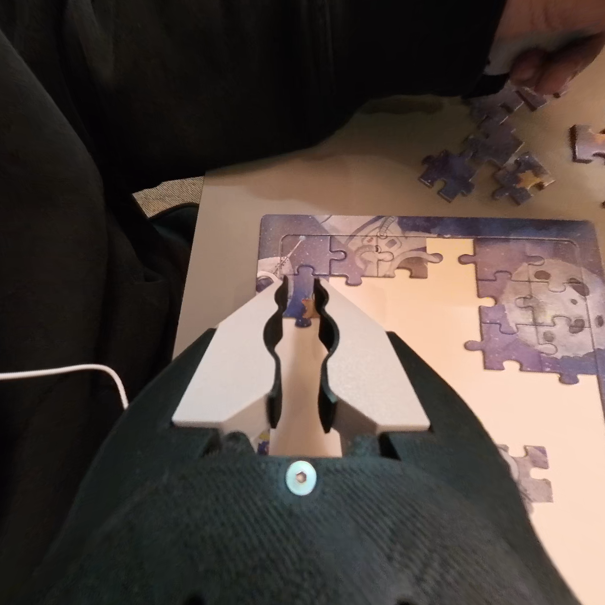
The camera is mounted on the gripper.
**Question:** Say which is more distant from the camera: the point at [207, 591] or the point at [504, 138].
**Answer:** the point at [504, 138]

**Question:** Please identify which of the point at [146, 277] and the point at [311, 68] is nearest the camera.
**Answer:** the point at [311, 68]

**Question:** i need the depth for the point at [76, 331]
Give it in mm.
**Answer:** ~135mm

**Question:** For this image, is the camera closer to the point at [127, 88] or not, when compared with the point at [236, 394]?
**Answer:** no

